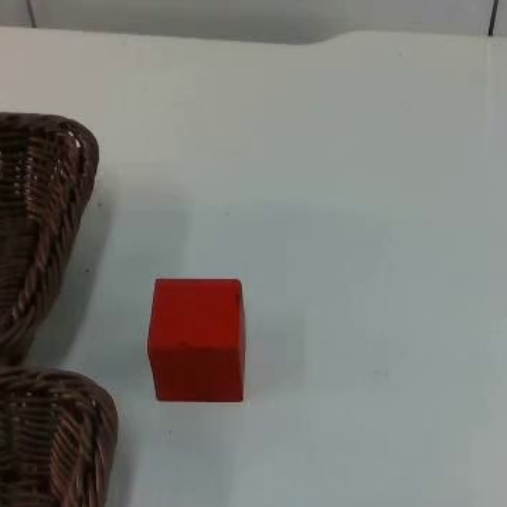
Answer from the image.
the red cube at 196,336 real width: 4.9 cm.
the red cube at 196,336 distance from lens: 44.8 cm.
